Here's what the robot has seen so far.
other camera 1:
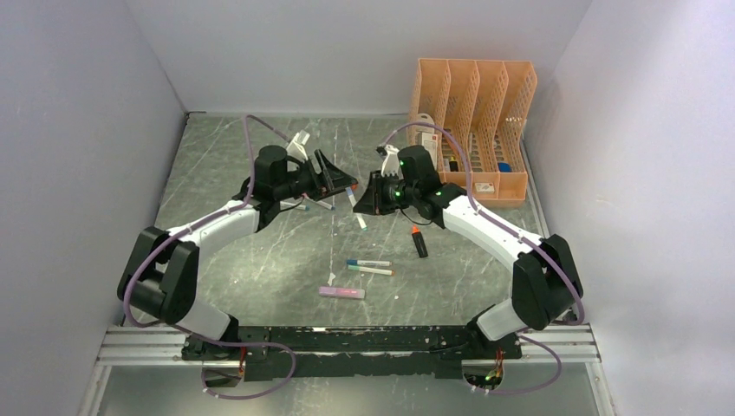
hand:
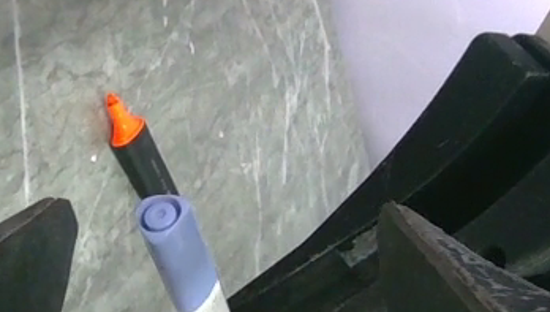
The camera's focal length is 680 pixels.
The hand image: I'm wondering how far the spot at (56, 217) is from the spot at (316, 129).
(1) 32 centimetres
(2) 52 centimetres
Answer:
2
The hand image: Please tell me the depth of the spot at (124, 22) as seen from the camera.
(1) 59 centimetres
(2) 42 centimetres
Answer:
2
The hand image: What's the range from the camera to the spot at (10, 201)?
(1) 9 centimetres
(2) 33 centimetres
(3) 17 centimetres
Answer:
2
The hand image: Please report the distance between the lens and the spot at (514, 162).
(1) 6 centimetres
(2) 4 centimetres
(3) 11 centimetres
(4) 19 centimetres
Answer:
4
